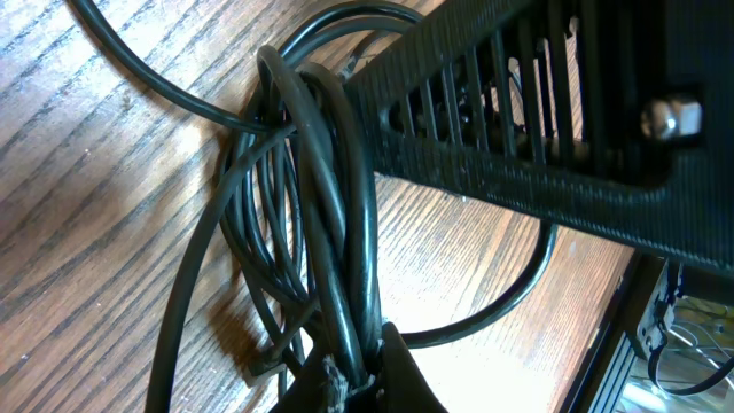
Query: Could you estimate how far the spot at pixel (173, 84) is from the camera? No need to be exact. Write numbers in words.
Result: Five inches.
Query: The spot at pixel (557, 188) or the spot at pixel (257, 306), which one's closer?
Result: The spot at pixel (557, 188).
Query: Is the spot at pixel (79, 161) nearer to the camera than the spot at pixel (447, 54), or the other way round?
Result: The spot at pixel (447, 54).
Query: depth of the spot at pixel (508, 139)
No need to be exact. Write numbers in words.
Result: Three inches.
